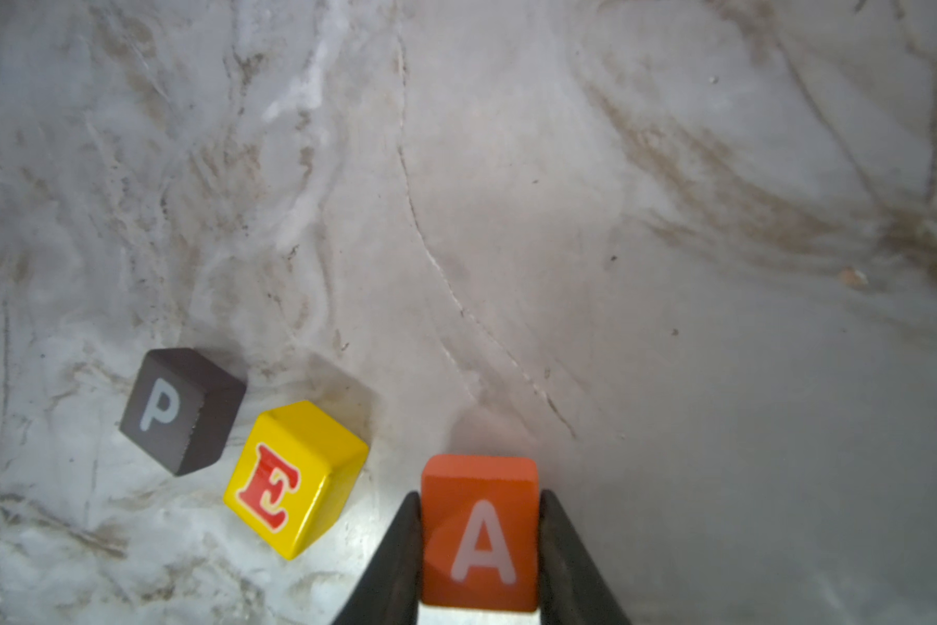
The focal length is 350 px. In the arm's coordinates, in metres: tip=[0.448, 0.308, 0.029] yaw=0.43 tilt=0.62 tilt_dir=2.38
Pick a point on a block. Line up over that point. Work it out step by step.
Block: pixel (480, 533)
Where the gripper would land: (482, 509)
Error right in the image: about 0.002 m
Error up in the image: about -0.001 m
Image right, in the arm's axes = (cos(yaw), sin(yaw)) = (cos(0.43), sin(0.43)) = (0.909, 0.417)
Image up, in the arm's axes = (-sin(yaw), cos(yaw)) = (-0.417, 0.909)
Move = error right * image right + error up * image up = 0.002 * (0.909, 0.417) + (-0.001) * (-0.417, 0.909) = (0.002, 0.000) m
Goal = tip + move = (0.448, 0.308) + (0.002, 0.000) = (0.450, 0.308) m
Distance to move = sqrt(0.002^2 + 0.000^2) = 0.002 m
Lined up before the move (within 0.02 m)? 0.002 < 0.02, so yes
